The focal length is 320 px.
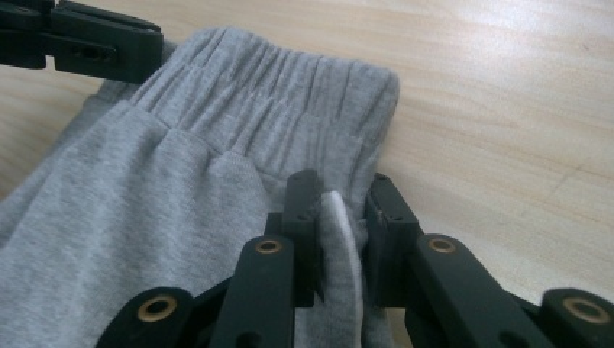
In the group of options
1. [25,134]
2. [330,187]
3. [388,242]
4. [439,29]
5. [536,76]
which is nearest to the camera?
[388,242]

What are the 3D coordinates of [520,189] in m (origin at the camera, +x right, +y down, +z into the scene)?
(0.078, 0.006, 0.114)

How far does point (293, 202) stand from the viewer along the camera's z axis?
8.0cm

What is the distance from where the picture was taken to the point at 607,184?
0.354ft

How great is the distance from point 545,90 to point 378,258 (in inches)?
4.43

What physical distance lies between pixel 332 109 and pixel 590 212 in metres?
0.094

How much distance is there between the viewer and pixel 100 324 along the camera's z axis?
8.7cm

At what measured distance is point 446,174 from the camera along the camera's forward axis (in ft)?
0.407

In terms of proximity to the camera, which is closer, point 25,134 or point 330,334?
point 330,334

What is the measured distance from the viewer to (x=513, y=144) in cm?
12.3

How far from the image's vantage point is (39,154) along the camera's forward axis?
0.195m

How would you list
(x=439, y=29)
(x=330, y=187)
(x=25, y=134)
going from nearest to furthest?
(x=330, y=187) < (x=439, y=29) < (x=25, y=134)

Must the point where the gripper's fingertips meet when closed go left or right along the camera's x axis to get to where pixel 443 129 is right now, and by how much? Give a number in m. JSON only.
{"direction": "right", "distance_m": 0.049}

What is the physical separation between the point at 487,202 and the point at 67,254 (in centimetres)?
14.5

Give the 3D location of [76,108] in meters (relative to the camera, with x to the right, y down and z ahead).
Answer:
(-0.153, -0.044, 0.208)

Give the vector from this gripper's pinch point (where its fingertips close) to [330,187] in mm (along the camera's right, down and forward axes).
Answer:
(-2, -2, -19)

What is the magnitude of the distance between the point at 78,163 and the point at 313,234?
0.319 ft

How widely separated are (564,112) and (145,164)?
161 mm

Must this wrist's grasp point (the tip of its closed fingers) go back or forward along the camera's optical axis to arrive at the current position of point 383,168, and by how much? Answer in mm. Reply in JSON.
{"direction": "forward", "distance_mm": 20}

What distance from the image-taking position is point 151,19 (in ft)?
0.769

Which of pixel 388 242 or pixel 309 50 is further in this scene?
pixel 309 50

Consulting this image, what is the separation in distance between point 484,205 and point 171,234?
109mm

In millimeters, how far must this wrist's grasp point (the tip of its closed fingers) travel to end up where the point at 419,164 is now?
42

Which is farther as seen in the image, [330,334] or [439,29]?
[439,29]

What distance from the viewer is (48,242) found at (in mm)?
103

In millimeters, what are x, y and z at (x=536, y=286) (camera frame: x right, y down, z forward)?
(74, 36, 100)

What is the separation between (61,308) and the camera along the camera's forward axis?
3.76 inches
